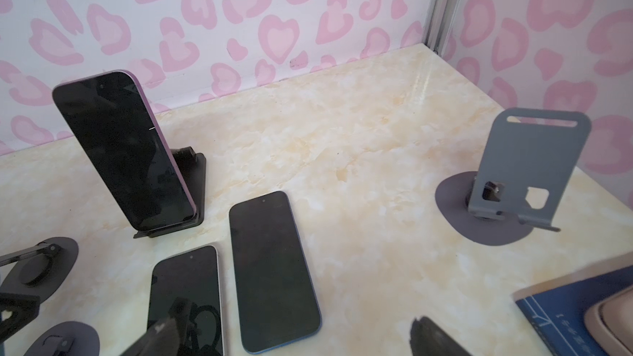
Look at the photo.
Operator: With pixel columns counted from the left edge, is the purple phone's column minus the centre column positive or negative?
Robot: Negative
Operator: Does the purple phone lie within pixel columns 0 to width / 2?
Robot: Yes
